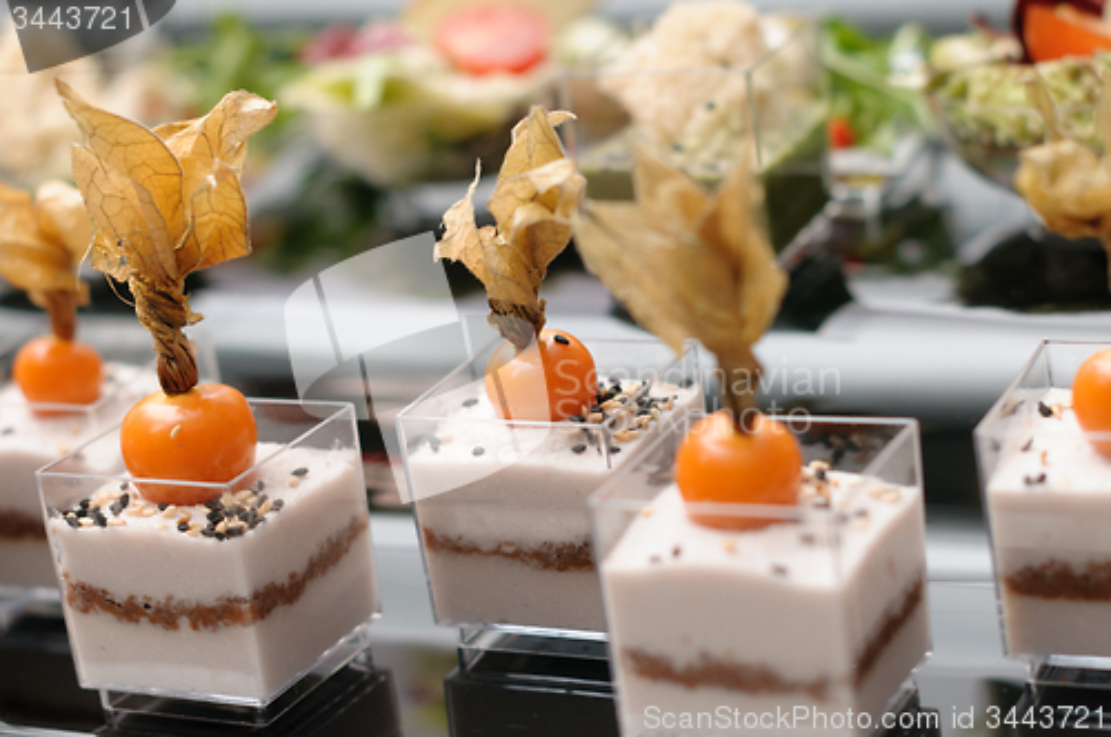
Q1. How wide is the square dessert cup at (216,573) from the gripper's point of view (centimetres)? Round it.
A1. 5 cm

